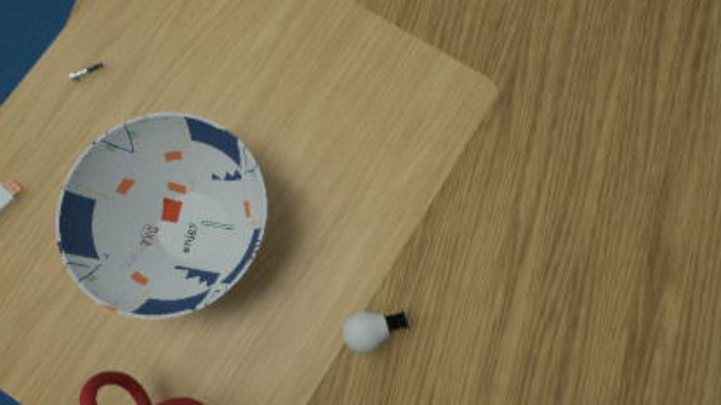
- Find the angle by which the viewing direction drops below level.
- About 77°
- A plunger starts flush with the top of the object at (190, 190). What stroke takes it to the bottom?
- About 6cm
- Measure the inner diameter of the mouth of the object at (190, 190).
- About 16cm
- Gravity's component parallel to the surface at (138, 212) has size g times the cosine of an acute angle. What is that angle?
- About 44°
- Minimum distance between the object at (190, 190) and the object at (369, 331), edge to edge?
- About 9cm
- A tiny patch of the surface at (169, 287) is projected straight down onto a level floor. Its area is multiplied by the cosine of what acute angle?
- About 50°
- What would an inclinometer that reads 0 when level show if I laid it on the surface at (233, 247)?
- About 48°
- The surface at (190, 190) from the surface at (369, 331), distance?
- About 20cm
